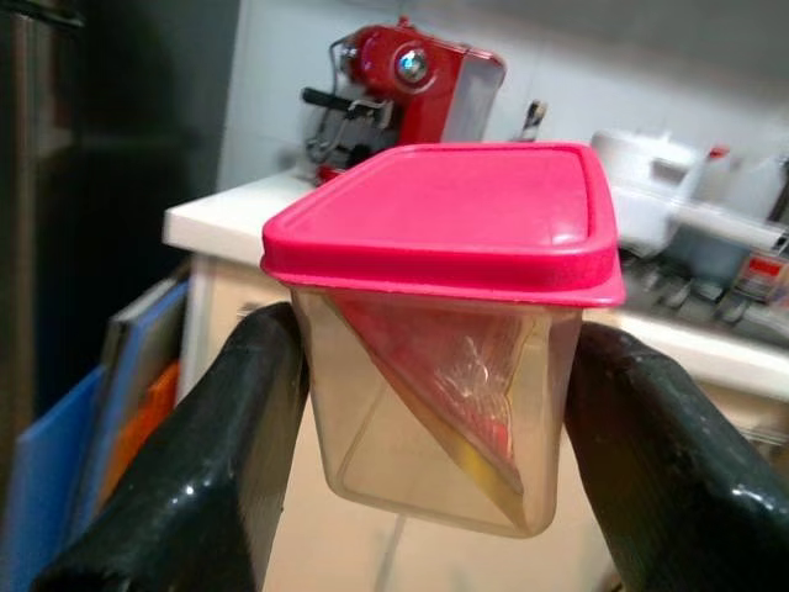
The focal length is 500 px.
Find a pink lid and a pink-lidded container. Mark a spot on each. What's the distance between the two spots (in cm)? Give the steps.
Pink lid: at (508, 222), depth ≈ 8.5 cm
Pink-lidded container: at (445, 265), depth ≈ 7.4 cm
Difference in the image plane ≈ 1.4 cm
Depth difference = 8.5 - 7.4 = 1.1 cm
Total distance = sqrt(difference in the image plane^2 + depth difference^2) = sqrt(1.4^2 + 1.1^2) = 1.8 cm
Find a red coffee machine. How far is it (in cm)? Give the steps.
Location: (421, 89)
Edges: (325, 109), (502, 62)
Size in pixels = sqrt((502 - 325)^2 + (109 - 62)^2) = 183 px
Real size ≈ 29.7 cm
Distance = focal length * real size / size in pixels = 500 * 29.7 / 183 = 81.1 cm
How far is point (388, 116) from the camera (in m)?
0.83
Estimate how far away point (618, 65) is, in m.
0.93
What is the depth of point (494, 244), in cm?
7.4
